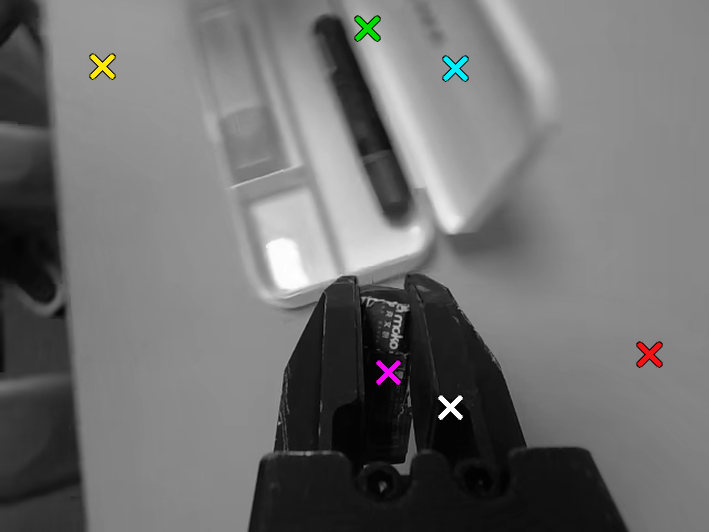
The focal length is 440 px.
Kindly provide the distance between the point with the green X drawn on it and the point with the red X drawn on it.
212 millimeters or so.
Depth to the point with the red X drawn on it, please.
Looks like 192 millimeters.
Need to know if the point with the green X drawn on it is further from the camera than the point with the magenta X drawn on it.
yes
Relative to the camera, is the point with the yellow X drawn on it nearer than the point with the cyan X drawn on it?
no
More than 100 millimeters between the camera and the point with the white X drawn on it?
no
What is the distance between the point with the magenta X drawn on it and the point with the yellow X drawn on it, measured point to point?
Approximately 260 millimeters.
